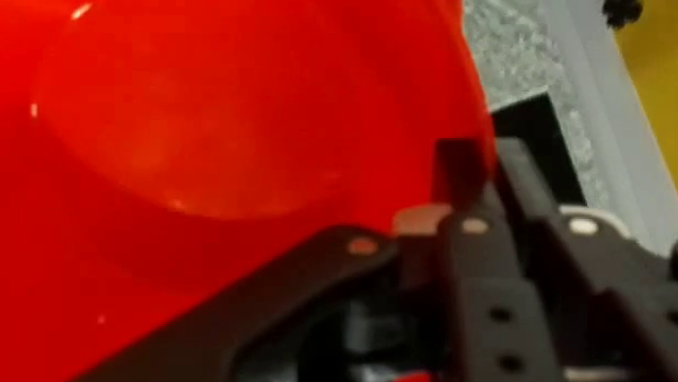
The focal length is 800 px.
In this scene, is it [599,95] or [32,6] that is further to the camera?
[599,95]

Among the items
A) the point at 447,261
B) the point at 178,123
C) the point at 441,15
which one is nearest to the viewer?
the point at 447,261

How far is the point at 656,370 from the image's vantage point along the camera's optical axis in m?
0.09

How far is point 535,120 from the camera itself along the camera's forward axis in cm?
133.1

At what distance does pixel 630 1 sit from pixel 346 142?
1.09 m

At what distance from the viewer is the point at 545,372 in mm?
90

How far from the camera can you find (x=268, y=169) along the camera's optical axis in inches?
8.53

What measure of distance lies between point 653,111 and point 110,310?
42.91 inches

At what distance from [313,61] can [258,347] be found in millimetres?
117

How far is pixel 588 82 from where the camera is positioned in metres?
1.25

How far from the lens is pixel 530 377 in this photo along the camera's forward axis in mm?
89

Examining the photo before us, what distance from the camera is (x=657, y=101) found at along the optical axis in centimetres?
115.2

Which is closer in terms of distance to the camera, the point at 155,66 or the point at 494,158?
the point at 494,158

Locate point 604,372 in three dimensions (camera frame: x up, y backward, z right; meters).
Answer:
(-0.022, -0.102, 0.033)

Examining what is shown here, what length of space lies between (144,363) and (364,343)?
0.04 m

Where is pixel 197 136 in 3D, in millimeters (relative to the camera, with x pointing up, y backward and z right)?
(15, -214, -38)

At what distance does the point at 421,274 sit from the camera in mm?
125

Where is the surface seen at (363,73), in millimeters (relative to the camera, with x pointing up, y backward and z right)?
(30, -201, 6)

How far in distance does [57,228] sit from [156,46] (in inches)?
2.11

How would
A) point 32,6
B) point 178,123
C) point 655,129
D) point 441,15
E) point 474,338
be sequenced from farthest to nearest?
point 655,129
point 178,123
point 32,6
point 441,15
point 474,338

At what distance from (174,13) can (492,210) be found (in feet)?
0.35

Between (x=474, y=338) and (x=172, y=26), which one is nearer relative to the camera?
(x=474, y=338)

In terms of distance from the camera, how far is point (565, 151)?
4.212 ft
